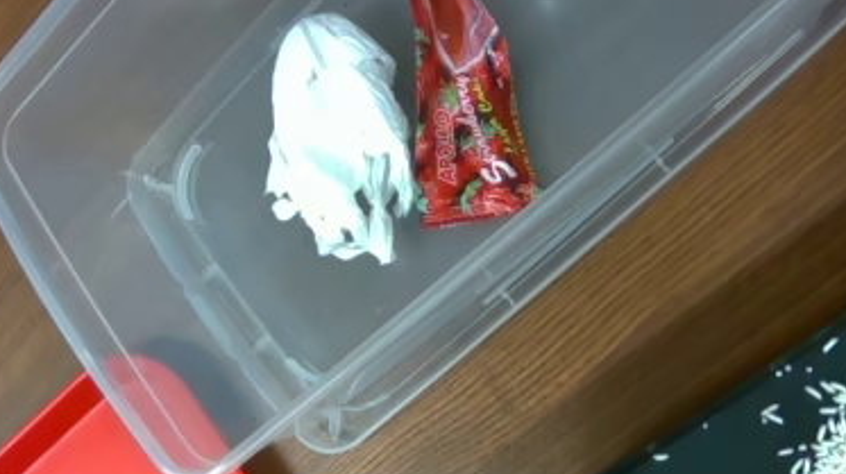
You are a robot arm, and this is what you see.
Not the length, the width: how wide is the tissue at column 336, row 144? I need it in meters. 0.062 meters
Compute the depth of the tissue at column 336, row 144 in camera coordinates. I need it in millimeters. 321 millimeters
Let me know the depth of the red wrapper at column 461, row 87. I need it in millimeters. 313 millimeters
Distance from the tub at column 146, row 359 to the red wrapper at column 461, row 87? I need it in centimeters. 17.1 centimeters
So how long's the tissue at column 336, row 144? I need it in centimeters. 10.2 centimeters
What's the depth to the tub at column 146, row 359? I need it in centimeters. 28.6 centimeters
